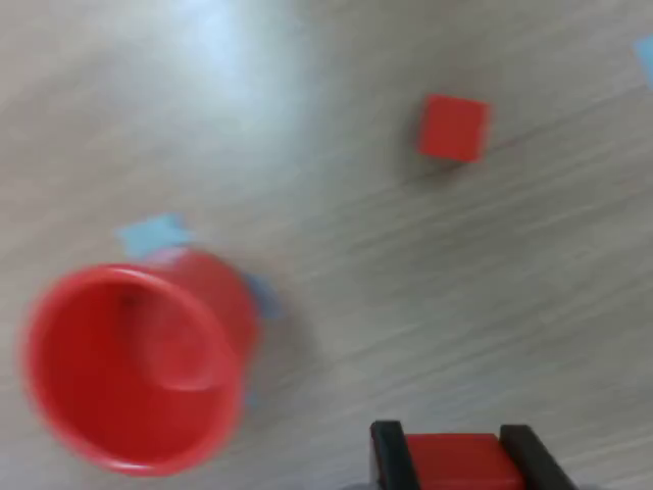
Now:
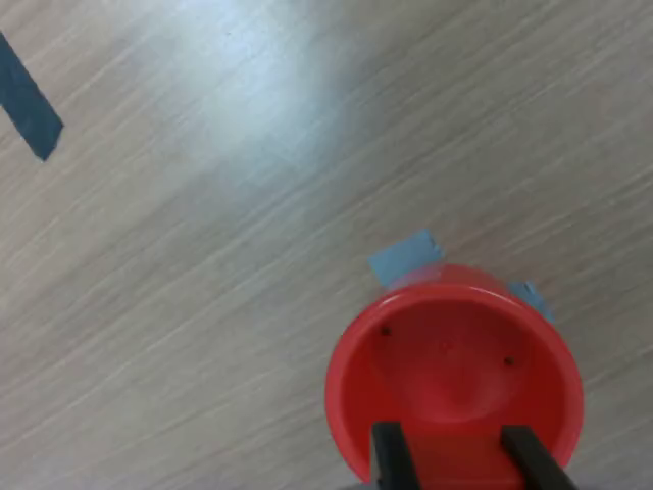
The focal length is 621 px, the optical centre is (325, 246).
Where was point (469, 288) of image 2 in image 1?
[136, 274]
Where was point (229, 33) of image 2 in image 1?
out of view
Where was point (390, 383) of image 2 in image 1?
[116, 348]
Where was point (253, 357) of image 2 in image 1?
[0, 306]
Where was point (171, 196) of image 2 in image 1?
out of view
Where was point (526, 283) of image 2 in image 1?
[253, 275]
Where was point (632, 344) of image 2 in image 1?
[335, 343]
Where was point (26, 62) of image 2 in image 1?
out of view
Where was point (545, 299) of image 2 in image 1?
[267, 292]
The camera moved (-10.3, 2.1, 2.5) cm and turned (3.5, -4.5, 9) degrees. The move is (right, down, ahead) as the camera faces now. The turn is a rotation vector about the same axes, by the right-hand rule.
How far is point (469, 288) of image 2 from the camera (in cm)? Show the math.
In image 1: (136, 274)
Lens distortion: small
Without the rotation = (136, 274) rotated by (-3.5, 4.5, -9) degrees = (197, 336)
Disparity in x = 197 - 469 = -272 px
Pixels from centre = 197 - 325 = -128 px
Depth = (focal length * move right - pixels from centre * move ahead) / disparity = (621 * (-10.3) - (-128) * 2.5) / (-272) = (-6396.3 - (-320)) / (-272) = -6076.3 / (-272) = 22.3 cm
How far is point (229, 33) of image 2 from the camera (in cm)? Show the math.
In image 1: out of view, so can't triangulate
Depth by eye ≈ 29.8 cm
